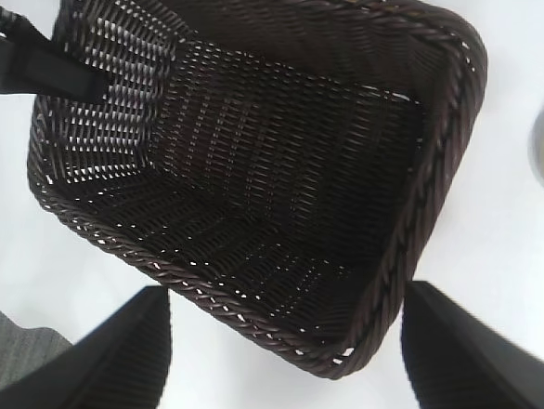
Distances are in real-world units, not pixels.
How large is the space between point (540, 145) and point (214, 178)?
217 mm

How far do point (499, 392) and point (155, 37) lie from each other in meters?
0.352

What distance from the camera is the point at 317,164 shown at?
1.077 ft

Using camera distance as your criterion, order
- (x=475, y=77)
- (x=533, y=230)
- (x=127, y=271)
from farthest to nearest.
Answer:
(x=127, y=271) > (x=533, y=230) > (x=475, y=77)

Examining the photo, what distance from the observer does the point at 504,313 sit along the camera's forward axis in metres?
0.280

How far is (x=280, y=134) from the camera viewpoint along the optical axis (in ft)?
1.125

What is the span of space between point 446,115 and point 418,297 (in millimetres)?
109

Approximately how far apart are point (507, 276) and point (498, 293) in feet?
0.037

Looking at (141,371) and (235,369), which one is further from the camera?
(235,369)

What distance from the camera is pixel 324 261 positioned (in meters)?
0.315

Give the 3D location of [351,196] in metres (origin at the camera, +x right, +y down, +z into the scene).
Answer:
(0.053, -0.005, 0.315)

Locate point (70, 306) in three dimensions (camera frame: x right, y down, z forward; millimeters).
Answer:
(-175, 88, 420)

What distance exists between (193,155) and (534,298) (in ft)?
0.820

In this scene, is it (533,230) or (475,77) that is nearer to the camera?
(475,77)

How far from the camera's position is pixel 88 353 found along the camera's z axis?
87 mm

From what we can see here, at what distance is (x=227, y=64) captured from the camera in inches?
14.47

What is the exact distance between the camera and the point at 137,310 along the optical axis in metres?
0.103

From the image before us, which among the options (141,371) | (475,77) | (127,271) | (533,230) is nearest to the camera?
(141,371)

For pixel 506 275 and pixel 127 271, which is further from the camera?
pixel 127 271

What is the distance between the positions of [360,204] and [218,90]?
14.5 cm

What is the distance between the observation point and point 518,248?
280 mm

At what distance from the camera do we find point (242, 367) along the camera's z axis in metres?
0.343

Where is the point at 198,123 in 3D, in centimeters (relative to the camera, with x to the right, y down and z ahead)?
(-5.8, -6.4, 37.3)
